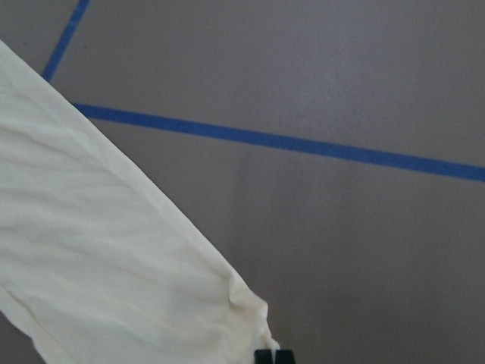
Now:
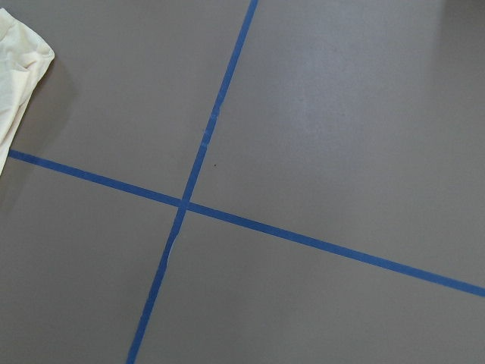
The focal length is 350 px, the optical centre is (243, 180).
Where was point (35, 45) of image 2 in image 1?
out of view
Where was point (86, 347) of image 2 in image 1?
out of view
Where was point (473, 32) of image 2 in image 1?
out of view
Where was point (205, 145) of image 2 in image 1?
[74, 25]
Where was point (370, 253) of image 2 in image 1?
[332, 142]
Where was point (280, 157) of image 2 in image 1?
[182, 27]
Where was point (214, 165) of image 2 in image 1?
[84, 48]
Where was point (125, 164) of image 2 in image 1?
out of view
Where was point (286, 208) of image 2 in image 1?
[191, 90]
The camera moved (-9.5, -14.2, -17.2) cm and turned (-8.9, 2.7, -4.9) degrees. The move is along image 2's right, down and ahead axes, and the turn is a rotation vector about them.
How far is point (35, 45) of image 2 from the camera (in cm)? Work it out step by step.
Match in image 1: out of view, so can't triangulate
Depth ≈ 46.2 cm
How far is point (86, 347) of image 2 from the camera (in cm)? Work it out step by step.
Match in image 1: out of view, so can't triangulate
Depth ≈ 38.5 cm
